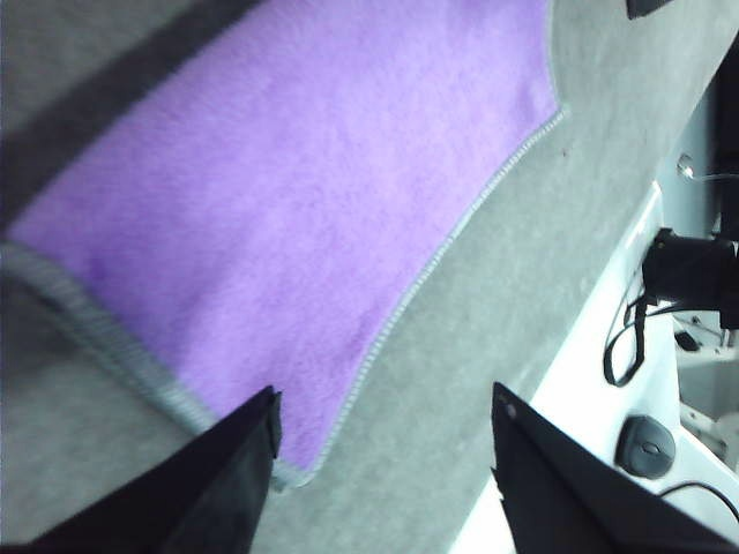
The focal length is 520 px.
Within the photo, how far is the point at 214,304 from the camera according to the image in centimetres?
14.3

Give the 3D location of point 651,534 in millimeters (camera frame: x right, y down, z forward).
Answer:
(36, 35, 70)

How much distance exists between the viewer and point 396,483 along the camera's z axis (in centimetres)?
24.9

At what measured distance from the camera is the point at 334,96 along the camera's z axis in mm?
167

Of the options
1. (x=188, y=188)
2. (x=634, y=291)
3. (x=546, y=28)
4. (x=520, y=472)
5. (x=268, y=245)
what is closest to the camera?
(x=520, y=472)

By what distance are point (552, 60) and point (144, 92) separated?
22.6 centimetres

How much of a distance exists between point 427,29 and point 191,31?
9.4 centimetres

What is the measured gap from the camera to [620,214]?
40.4 centimetres

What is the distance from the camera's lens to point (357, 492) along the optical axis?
229mm

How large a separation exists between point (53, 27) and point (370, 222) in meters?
0.107

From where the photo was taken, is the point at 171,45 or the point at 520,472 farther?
the point at 171,45

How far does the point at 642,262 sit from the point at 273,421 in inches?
17.22

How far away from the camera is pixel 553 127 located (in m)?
0.301

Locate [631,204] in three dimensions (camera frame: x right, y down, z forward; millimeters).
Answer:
(196, -57, 418)

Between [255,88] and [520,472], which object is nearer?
[520,472]

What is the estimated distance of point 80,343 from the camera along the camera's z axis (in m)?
0.135

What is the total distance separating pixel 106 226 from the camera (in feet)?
0.370

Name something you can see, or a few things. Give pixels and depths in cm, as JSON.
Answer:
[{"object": "purple cloth", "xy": [290, 196], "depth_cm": 16.0}, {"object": "mouse", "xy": [649, 446], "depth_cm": 50.9}]
